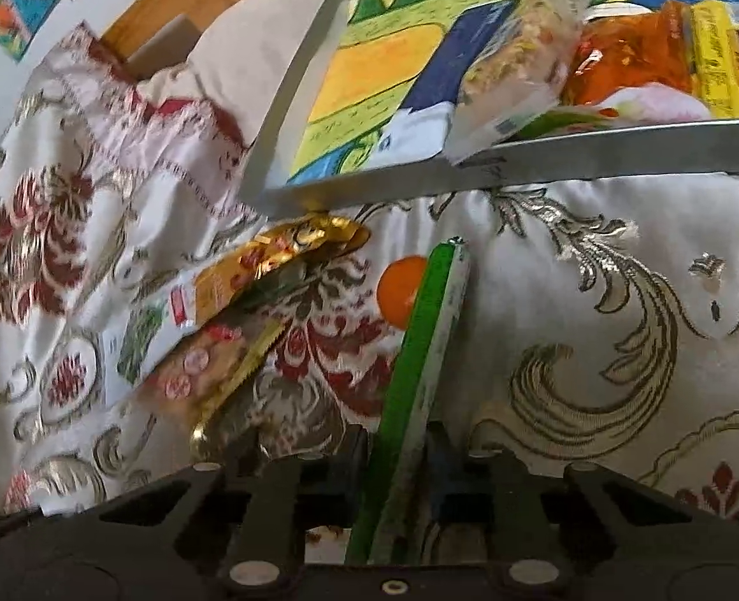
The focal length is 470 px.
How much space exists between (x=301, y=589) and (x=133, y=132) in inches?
19.43

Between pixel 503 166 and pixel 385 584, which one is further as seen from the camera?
pixel 503 166

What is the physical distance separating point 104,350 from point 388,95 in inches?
10.46

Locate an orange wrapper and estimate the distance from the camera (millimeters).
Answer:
(632, 53), 179 millimeters

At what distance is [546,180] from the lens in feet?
0.64

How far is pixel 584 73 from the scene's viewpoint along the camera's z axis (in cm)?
19.0

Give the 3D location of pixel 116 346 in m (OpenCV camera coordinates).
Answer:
(-0.177, 0.030, 0.299)

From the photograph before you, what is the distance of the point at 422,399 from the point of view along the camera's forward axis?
0.14m

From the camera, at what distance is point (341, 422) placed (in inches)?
8.04

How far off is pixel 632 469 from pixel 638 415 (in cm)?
2.0

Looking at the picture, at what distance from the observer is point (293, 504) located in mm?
75

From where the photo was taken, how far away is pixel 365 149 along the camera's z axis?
300 mm

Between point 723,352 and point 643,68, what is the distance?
13.3 centimetres

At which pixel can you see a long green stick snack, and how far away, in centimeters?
[422, 365], 14.1 centimeters

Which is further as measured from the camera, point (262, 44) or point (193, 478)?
point (262, 44)

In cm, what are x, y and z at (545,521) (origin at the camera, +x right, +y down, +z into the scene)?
(2.8, 3.5, 6.6)

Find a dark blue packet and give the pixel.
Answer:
(453, 67)

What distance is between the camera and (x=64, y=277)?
38.7 centimetres

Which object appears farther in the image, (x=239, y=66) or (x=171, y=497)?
(x=239, y=66)

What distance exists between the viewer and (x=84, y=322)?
31.6 cm
